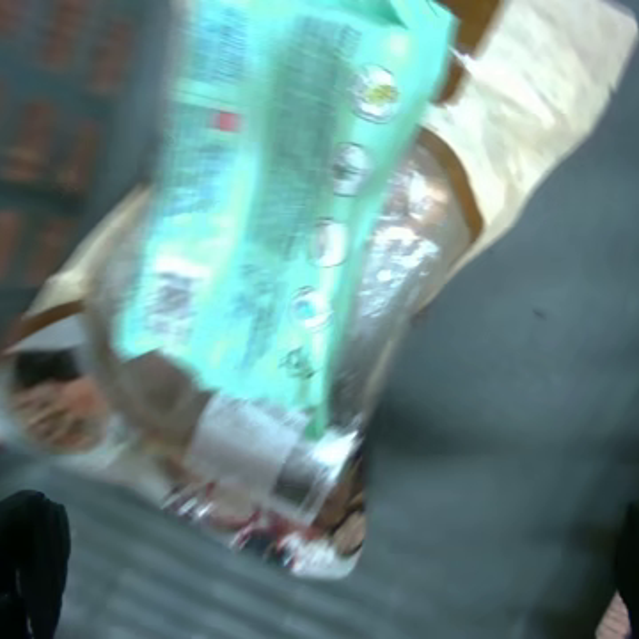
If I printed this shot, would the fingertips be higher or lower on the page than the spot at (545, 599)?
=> Higher
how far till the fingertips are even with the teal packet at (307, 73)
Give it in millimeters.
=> 86 millimeters
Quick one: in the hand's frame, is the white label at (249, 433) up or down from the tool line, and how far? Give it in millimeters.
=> 45 millimeters down
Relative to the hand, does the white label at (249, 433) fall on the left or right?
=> Left
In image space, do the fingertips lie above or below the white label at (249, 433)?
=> Below
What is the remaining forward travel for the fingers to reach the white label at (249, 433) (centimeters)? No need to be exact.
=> 8 centimeters
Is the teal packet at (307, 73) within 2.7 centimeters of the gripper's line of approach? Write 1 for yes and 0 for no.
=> 0
